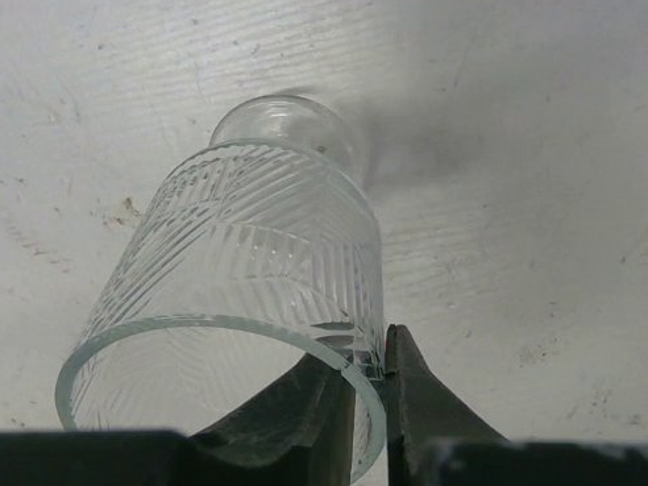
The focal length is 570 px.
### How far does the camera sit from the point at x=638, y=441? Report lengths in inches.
9.8 in

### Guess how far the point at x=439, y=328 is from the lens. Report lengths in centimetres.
24.1 cm

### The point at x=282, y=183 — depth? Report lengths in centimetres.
13.9 cm

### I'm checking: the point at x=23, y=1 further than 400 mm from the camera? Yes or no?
no

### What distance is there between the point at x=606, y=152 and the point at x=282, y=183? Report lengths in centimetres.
13.6 cm

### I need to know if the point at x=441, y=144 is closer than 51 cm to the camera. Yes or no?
yes

